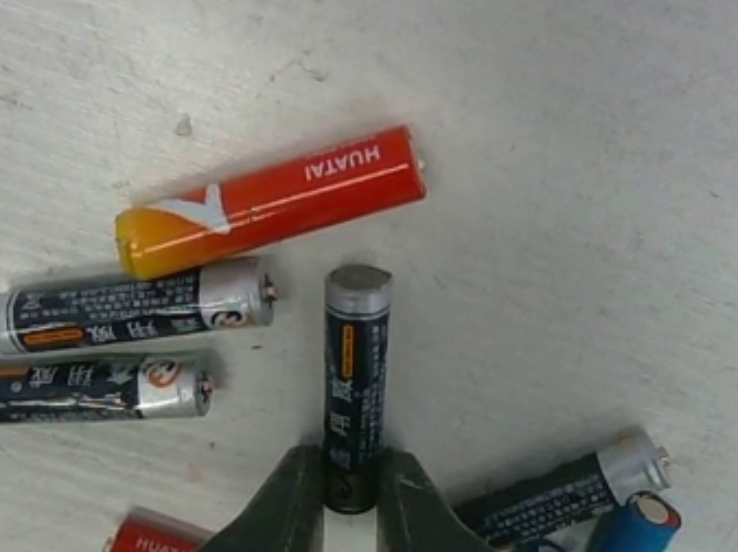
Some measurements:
<question>What's the biggest dimension of the orange-red battery @ 272,200?</question>
<answer>approx. 1.7 in</answer>
<question>How much is the width of the orange-red battery @ 272,200?</question>
<answer>approx. 0.4 in</answer>
<question>From the camera, how far is the orange-red battery @ 272,200?</question>
<answer>approx. 4.5 in</answer>
<question>Can you estimate how far the orange-red battery @ 272,200 is from the dark grey battery @ 355,373?</question>
<answer>approx. 1.2 in</answer>
